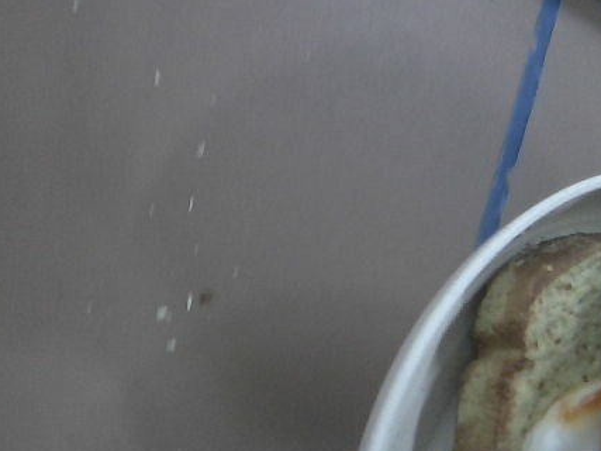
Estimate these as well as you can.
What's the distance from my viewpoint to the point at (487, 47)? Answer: 281 mm.
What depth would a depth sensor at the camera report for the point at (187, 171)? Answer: 230 mm.
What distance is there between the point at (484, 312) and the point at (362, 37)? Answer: 133 mm.
